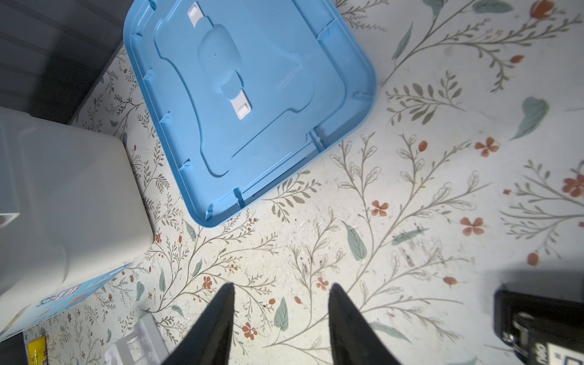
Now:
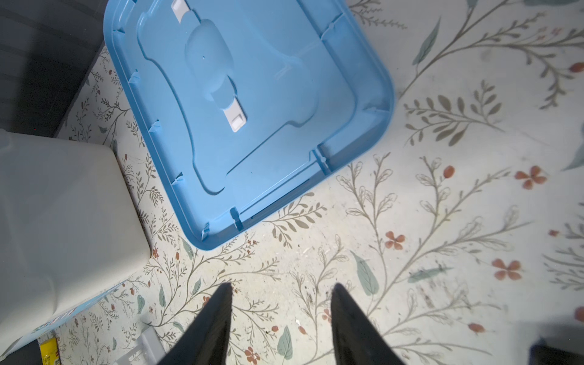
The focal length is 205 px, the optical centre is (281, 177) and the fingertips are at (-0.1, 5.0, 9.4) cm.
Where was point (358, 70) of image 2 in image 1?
[348, 64]
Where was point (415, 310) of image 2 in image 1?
[398, 270]
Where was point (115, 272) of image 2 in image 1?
[121, 251]
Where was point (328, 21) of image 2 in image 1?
[323, 25]
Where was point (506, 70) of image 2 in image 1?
[464, 62]
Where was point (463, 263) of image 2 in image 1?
[437, 223]
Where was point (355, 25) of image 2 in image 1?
[345, 27]
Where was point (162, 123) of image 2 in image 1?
[173, 114]
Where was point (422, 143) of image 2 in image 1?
[401, 123]
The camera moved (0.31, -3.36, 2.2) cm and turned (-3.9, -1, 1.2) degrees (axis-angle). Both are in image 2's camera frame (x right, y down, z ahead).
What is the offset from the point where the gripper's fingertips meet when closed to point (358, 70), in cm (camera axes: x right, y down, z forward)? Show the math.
Match in image 1: (348, 64)
Lens distortion: small
Without the rotation = (348, 64) rotated by (3.9, 1, -1.2) degrees = (352, 43)
Disparity in y = 43 − 70 = -27 px
Pixels from centre = 43 − 177 = -134 px
Depth = (focal length × move down − pixels from centre × move ahead) ÷ disparity = (205 × (-3.36) − (-134) × 2.2) ÷ (-27) = (-688.8 − (-294.8)) ÷ (-27) = -394 ÷ (-27) = 14.6 cm
Right of the camera ≈ 5.5 cm
Down from the camera ≈ -7.2 cm
From the fingertips = (right, down, depth) − fingertips = (5.5, -7.2, 14.6) − (-0.1, 5.0, 9.4) = (5.6, -12.2, 5.2) cm
Would the fingertips close on that exact spot? no
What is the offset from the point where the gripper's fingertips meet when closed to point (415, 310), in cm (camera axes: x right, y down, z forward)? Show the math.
Match in image 1: (398, 270)
Lens distortion: small
Without the rotation = (398, 270) rotated by (3.9, 1, -1.2) degrees = (401, 252)
Disparity in y = 252 − 310 = -58 px
Pixels from centre = 252 − 177 = 75 px
Depth = (focal length × move down − pixels from centre × move ahead) ÷ disparity = (205 × (-3.36) − 75 × 2.2) ÷ (-58) = (-688.8 − 165) ÷ (-58) = -853.8 ÷ (-58) = 14.7 cm
Right of the camera ≈ 9.6 cm
Down from the camera ≈ 9.0 cm
From the fingertips = (right, down, depth) − fingertips = (9.6, 9.0, 14.7) − (-0.1, 5.0, 9.4) = (9.7, 4.0, 5.3) cm
Would the fingertips close on that exact spot? no
